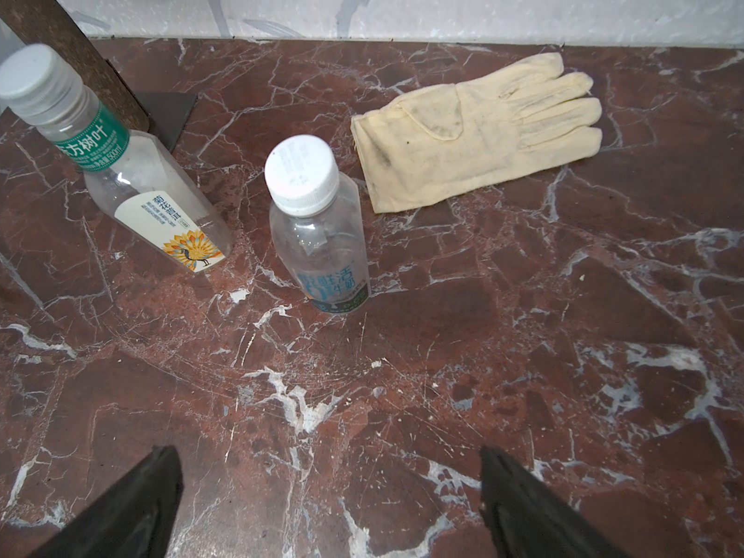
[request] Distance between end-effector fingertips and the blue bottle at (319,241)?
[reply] 4.8 in from the fingertips.
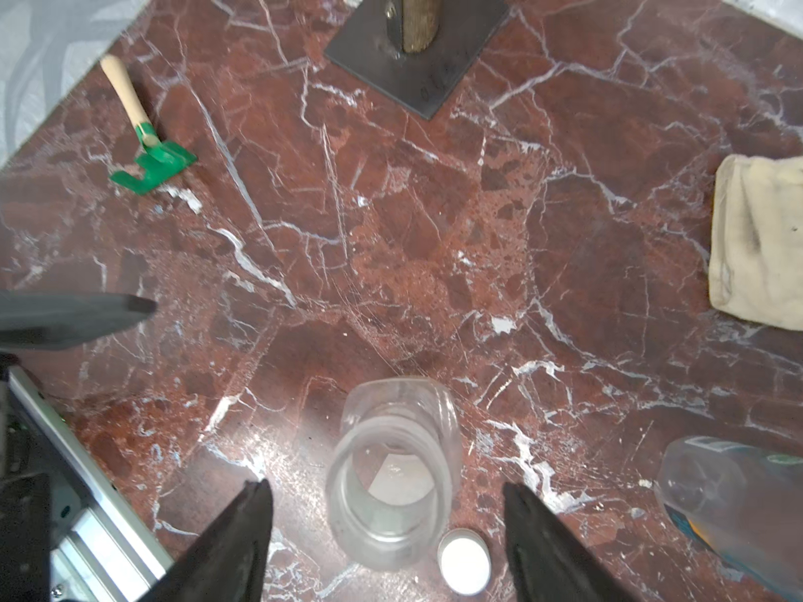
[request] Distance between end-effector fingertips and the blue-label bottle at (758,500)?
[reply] 9.5 in from the fingertips.
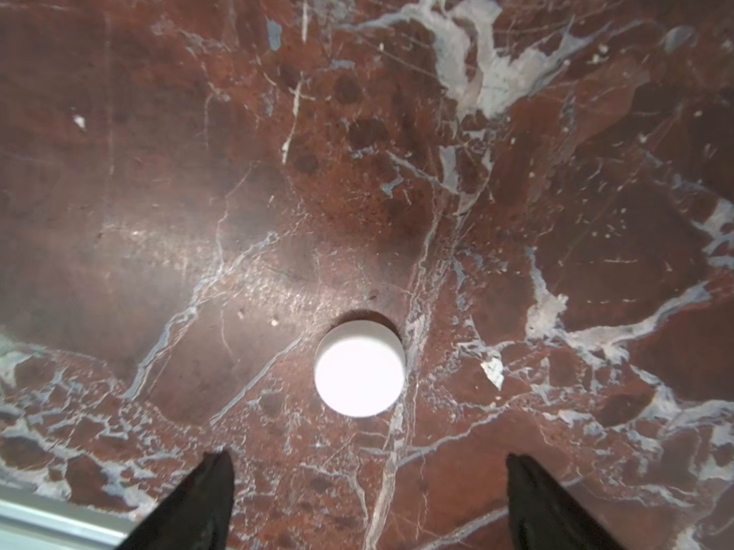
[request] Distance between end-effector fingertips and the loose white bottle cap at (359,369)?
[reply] 2.3 in from the fingertips.
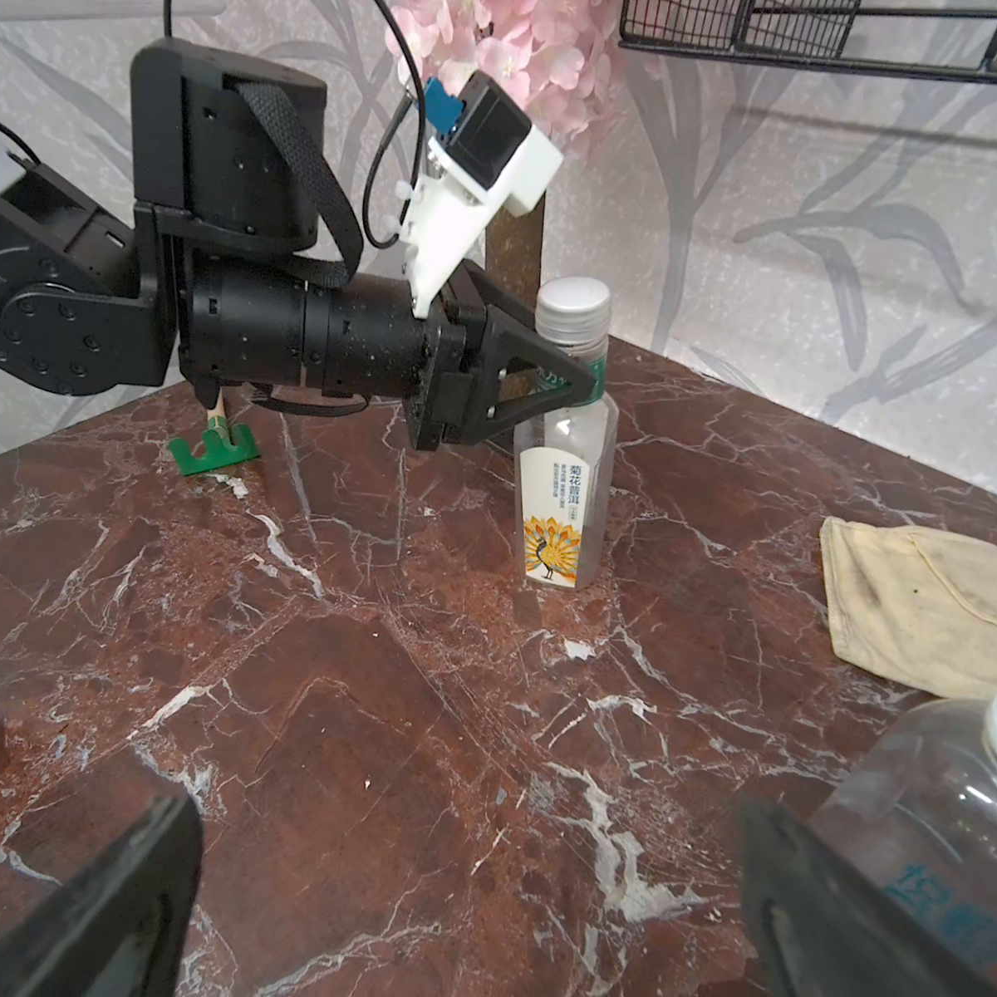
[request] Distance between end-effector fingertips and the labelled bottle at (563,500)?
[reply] 10.9 in from the fingertips.
